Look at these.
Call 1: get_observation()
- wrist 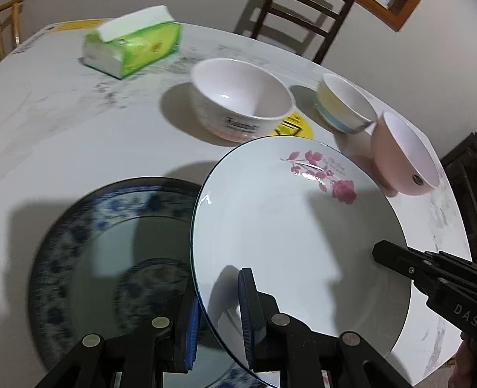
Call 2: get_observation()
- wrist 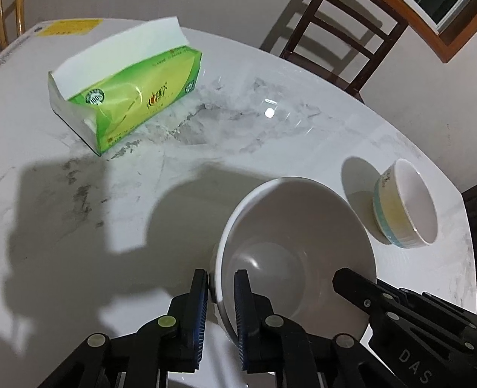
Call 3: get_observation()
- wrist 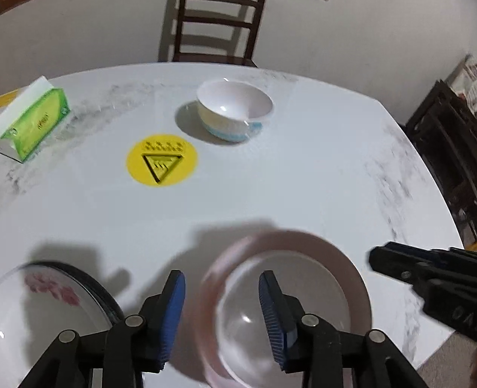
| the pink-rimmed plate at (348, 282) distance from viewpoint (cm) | 17.3 |
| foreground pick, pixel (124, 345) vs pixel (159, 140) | pixel (124, 345) |
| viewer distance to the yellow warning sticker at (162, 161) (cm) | 29.9 |
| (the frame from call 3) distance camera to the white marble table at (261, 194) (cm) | 30.3 |
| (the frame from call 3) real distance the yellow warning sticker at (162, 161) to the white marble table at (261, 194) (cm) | 13.9 |
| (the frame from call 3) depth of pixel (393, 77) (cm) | 127.8 |
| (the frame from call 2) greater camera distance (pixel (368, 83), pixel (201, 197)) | pixel (368, 83) |
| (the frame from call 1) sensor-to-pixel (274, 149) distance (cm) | 16.2 |
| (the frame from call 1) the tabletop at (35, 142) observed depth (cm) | 18.2 |
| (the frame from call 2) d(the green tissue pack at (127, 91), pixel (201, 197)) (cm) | 11.0 |
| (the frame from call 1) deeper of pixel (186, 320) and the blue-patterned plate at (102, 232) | blue-patterned plate at (102, 232) |
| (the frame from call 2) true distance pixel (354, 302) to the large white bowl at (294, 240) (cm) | 6.5 |
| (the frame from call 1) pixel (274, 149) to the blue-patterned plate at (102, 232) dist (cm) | 14.2 |
